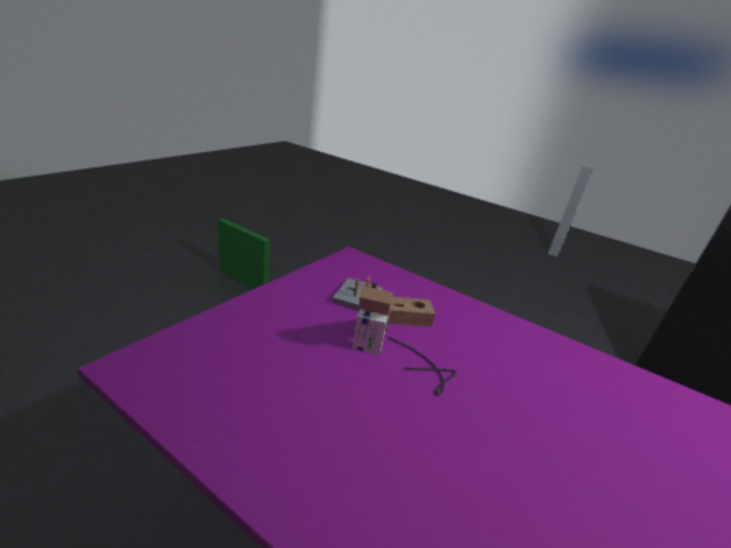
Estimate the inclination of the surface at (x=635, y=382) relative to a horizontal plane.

Approximately 0°

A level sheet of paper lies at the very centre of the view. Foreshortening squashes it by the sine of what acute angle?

Approximately 27°

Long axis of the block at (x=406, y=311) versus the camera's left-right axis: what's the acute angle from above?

Approximately 5°

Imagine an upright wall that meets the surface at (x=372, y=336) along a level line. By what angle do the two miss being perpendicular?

Approximately 90°

